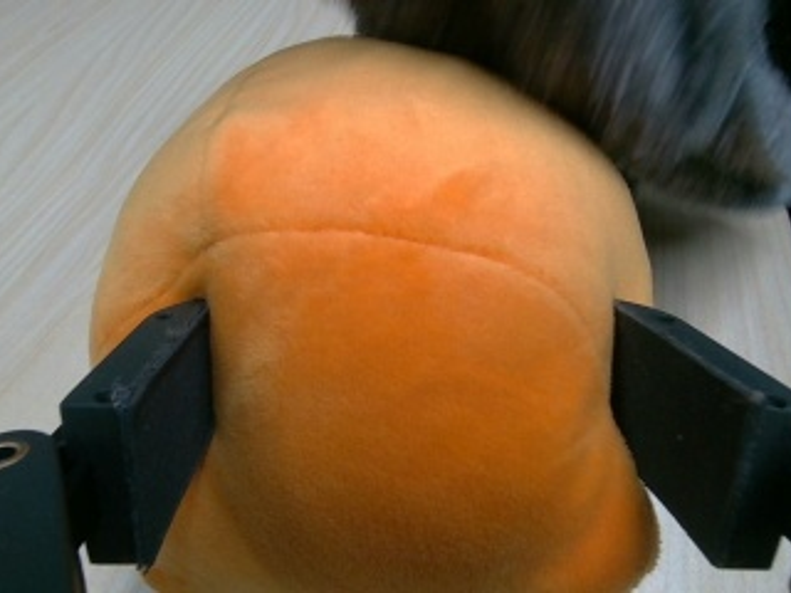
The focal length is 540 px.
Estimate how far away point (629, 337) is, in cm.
8.6
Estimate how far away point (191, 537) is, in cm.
8.4
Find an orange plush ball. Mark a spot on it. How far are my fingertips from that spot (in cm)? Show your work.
Where the fingertips would meet: pixel (404, 332), depth ≈ 11.4 cm
Orange plush ball: pixel (391, 334), depth ≈ 7.4 cm
Ahead = object depth - fingertip depth = 7.4 - 11.4 = -4.0 cm
Right of the fingertips ≈ -0.5 cm
Down from the fingertips ≈ -0.2 cm
Straight-line distance = √(ahead² + right² + down²) = √((-4.0)² + (-0.5)² + (-0.2)²) = 4.0 cm
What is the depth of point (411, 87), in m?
0.088
